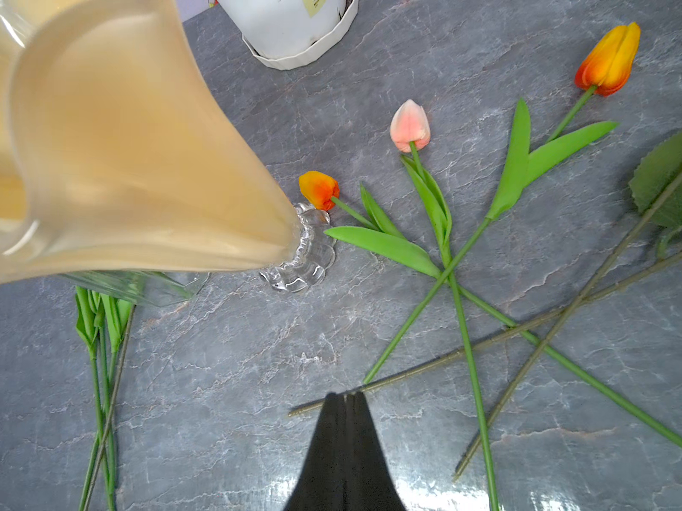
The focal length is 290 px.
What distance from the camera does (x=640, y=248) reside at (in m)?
0.21

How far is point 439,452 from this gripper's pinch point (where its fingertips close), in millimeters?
172

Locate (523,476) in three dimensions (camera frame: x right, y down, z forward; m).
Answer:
(0.127, 0.143, 0.203)

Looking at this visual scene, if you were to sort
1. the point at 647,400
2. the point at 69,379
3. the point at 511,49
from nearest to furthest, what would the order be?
the point at 647,400
the point at 511,49
the point at 69,379

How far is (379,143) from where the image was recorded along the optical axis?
29.7cm

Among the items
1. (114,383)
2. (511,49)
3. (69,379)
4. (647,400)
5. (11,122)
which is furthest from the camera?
(69,379)

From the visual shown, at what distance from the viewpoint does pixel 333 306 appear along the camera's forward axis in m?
0.28

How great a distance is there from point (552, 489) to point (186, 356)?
34.2 cm

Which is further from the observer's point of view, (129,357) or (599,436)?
(129,357)

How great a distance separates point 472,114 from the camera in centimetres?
27.1

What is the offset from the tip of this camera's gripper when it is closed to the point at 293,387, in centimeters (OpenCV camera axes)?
(-4.5, 6.7, 17.6)

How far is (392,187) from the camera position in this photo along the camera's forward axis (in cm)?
28.2

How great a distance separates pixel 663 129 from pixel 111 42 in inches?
13.56

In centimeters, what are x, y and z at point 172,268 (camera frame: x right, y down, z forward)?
(-7.7, 0.5, 13.0)

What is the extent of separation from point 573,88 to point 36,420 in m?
0.71

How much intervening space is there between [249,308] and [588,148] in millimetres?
336

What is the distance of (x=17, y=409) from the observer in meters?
0.40

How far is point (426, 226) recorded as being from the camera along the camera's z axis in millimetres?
262

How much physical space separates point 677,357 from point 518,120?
19.2cm

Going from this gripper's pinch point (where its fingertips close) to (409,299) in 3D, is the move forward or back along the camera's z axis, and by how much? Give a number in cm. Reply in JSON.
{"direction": "forward", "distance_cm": 15.7}

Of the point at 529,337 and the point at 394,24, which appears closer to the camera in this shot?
the point at 529,337

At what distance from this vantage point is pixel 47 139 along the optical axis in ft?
0.23

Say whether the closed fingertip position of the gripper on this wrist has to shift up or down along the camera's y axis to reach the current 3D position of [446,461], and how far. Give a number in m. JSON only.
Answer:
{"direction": "down", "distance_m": 0.096}

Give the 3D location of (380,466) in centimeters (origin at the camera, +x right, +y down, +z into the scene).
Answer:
(0.9, 4.5, 6.7)

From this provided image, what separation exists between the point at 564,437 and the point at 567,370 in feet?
0.14

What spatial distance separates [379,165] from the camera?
0.29 m
